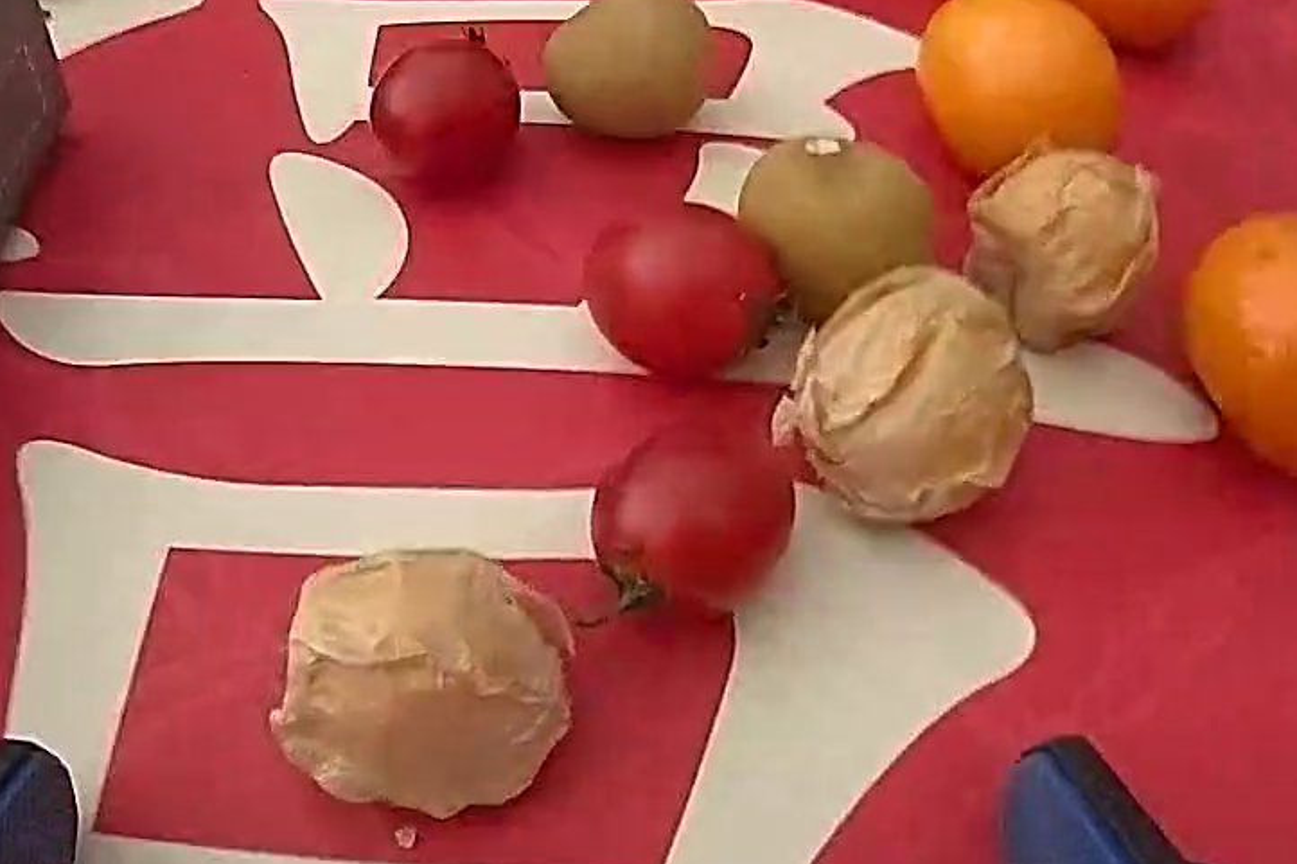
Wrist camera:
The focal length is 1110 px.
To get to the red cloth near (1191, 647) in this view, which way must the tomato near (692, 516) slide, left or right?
Right
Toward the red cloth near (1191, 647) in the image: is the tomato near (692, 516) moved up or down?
Down
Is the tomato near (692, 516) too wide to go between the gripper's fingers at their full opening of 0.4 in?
Yes
